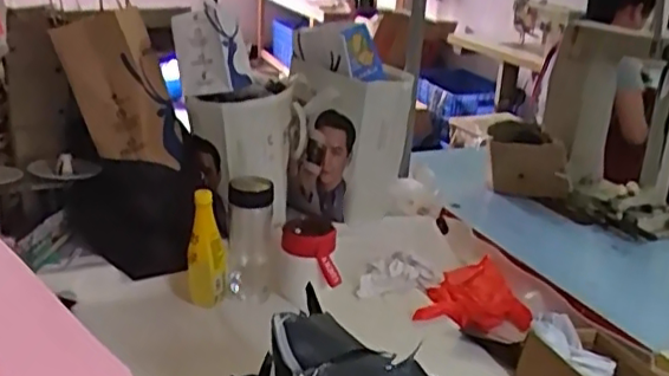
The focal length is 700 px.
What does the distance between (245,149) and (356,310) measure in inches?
13.50

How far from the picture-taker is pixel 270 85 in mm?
1283

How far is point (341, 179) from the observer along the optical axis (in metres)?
1.327

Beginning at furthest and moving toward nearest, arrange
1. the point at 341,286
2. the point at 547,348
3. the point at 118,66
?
the point at 341,286, the point at 118,66, the point at 547,348

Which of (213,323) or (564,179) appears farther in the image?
(564,179)

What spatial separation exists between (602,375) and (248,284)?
1.971 ft

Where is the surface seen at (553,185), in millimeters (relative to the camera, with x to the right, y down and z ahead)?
(463, -6, 1482)

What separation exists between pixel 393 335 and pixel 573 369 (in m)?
0.309

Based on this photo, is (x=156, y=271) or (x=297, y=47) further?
(x=297, y=47)

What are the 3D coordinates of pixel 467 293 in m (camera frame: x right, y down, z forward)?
(0.235, 0.187, 1.244)

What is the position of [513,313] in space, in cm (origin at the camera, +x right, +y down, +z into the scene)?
(32.4, 22.8, 127.0)

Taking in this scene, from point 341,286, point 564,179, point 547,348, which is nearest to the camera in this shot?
point 547,348

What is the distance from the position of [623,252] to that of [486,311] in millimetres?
359

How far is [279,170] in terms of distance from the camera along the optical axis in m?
1.318

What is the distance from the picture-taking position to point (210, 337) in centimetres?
118.0

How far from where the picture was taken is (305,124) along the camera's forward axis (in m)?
1.342

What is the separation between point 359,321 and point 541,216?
540 millimetres

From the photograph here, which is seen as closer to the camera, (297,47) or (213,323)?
(213,323)

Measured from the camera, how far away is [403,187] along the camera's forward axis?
1452 mm

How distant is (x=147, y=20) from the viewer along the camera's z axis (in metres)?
1.248

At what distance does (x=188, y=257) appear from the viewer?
119.1cm

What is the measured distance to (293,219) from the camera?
143.9cm

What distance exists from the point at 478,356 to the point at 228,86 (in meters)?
0.611
